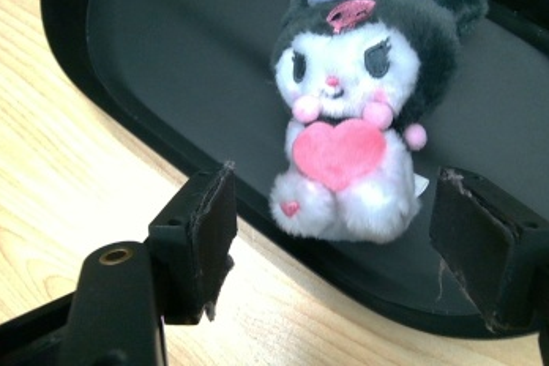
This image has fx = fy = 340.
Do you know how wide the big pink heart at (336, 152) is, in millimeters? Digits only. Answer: 25
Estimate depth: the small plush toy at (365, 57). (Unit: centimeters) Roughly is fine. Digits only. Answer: 12
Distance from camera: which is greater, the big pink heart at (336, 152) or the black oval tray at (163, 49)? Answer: black oval tray
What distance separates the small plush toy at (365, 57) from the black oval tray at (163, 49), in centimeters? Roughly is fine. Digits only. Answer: 12
